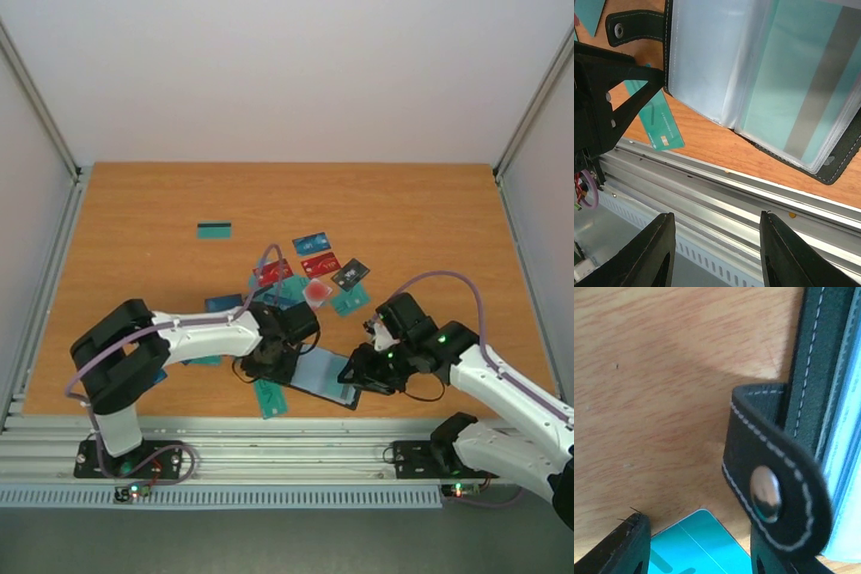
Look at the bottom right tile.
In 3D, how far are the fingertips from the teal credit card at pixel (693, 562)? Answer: 0.019 metres
